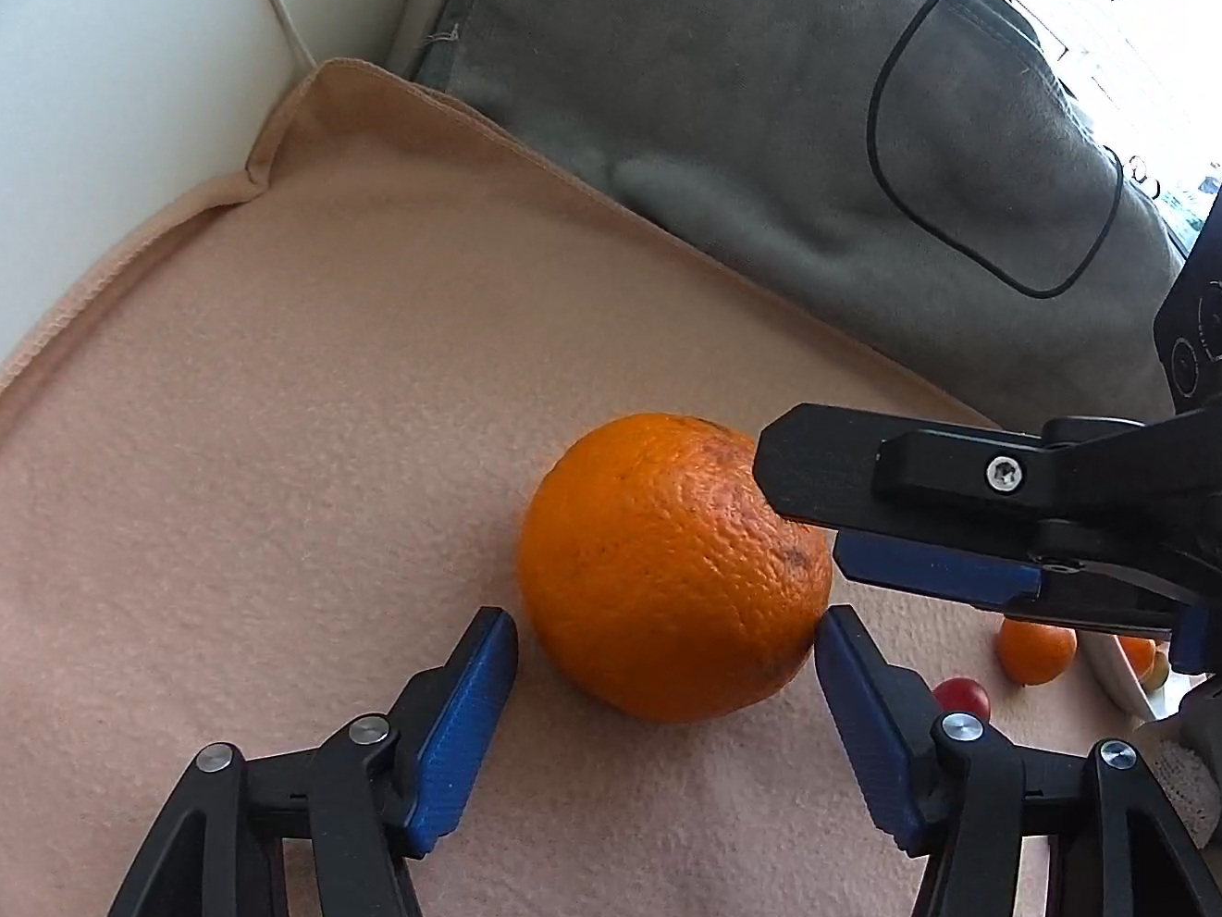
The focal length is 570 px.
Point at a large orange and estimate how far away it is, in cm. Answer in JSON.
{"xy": [672, 566], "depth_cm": 9.8}
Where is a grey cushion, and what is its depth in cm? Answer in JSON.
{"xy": [727, 85], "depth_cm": 20.9}
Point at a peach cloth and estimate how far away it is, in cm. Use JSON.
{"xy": [265, 455], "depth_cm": 11.2}
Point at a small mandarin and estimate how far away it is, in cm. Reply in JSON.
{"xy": [1036, 650], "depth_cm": 19.0}
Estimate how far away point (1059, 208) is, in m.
0.216
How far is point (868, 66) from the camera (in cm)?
18.5
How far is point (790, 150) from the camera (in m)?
0.224
